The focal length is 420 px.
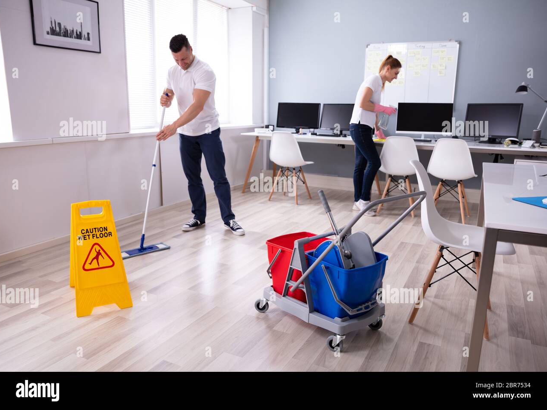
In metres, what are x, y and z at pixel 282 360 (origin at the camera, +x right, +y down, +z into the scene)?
(0.04, 0.67, 1.82)

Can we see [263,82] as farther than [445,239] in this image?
Yes

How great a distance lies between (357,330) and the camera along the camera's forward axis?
2.03 metres

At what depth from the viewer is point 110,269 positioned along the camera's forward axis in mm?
2242

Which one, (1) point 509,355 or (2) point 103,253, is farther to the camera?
(2) point 103,253

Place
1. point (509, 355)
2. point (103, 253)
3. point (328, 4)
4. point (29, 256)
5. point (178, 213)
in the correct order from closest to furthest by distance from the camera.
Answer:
point (509, 355) → point (103, 253) → point (29, 256) → point (178, 213) → point (328, 4)

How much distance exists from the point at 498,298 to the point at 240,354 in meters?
1.56

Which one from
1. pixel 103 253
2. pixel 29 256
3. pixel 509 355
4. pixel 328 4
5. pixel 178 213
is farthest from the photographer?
pixel 328 4

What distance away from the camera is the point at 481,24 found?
15.2ft

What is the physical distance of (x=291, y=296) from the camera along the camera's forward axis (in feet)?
6.86

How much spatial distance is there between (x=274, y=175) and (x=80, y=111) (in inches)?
109

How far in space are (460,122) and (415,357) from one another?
3742 millimetres

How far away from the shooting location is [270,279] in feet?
8.75

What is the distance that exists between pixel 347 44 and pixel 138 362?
185 inches

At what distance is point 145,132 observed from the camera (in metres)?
3.95

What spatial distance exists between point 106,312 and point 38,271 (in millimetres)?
840

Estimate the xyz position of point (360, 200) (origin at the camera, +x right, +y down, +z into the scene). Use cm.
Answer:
(92, -5, 445)

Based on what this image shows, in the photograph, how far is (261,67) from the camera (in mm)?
5789

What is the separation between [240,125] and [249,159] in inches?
20.6

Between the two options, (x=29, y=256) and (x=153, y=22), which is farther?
(x=153, y=22)

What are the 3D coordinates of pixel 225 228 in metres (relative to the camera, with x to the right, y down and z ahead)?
(-0.43, 0.21, 3.75)

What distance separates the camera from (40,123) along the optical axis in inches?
119

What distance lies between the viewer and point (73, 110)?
3.25 metres
